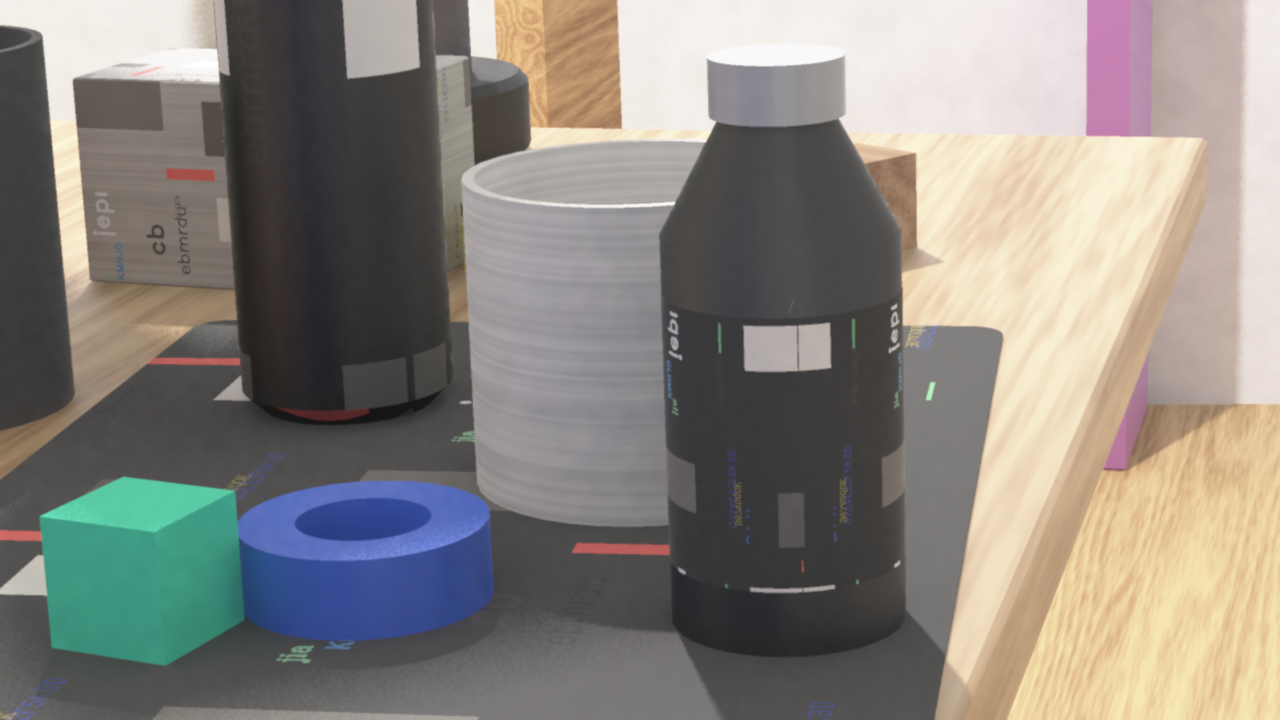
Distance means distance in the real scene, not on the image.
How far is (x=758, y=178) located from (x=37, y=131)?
29.6 centimetres

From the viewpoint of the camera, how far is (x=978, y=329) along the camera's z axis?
0.886 m

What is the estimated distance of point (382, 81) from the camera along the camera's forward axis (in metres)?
0.781

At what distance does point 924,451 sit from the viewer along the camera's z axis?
76.3 centimetres

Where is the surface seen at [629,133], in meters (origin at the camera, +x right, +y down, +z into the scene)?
(-0.005, -0.099, 1.238)

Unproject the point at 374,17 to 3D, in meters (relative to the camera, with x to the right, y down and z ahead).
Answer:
(-0.073, -0.094, 0.776)

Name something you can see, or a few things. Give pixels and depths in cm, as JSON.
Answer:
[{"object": "bottle", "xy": [783, 370], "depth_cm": 60.2}, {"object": "block", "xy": [142, 570], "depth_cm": 62.3}]

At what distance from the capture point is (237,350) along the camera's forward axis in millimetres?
893

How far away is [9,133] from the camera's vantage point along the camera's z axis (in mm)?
805

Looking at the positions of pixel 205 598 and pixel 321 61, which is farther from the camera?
pixel 321 61

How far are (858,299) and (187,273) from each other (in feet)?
1.411

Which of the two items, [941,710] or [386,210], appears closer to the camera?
[941,710]

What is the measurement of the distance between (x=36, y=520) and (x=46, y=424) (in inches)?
3.76

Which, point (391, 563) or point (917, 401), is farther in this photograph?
point (917, 401)

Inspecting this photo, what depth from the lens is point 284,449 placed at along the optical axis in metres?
0.786

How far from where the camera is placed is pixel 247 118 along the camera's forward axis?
786 millimetres

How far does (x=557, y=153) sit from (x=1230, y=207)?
2.838m

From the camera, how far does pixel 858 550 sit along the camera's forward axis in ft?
2.024
